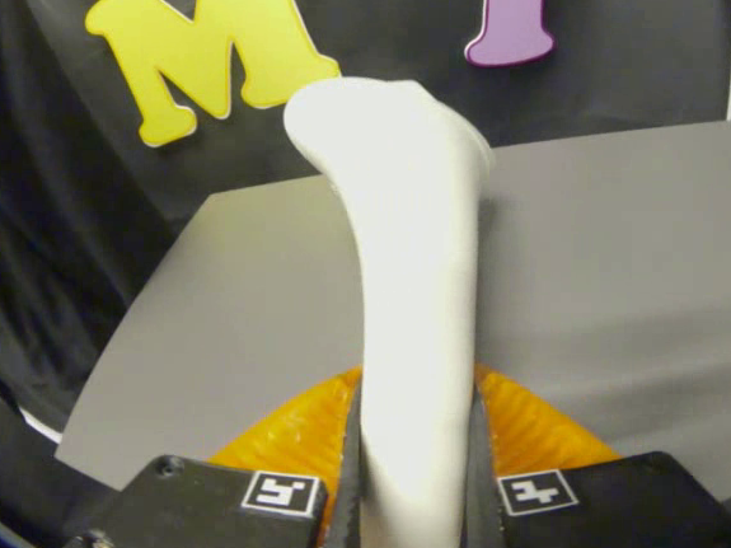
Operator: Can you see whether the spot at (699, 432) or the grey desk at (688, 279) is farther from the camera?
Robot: the grey desk at (688, 279)
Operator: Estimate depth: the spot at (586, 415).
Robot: 13.0 centimetres
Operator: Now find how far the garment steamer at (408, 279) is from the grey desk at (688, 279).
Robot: 14.3 centimetres
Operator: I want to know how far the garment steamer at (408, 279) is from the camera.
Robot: 12.8 centimetres
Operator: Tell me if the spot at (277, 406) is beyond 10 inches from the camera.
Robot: no
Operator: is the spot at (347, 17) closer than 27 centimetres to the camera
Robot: no
